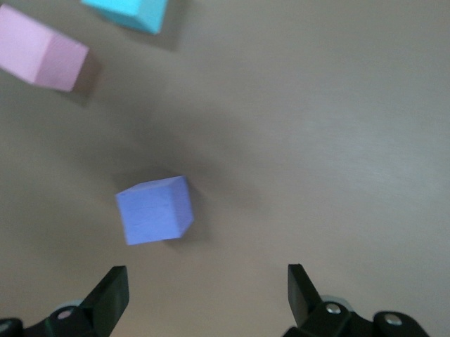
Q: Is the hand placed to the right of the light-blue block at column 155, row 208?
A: Yes
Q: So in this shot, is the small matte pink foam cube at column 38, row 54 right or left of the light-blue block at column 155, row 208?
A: left
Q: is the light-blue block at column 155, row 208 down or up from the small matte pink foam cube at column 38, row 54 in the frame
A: down
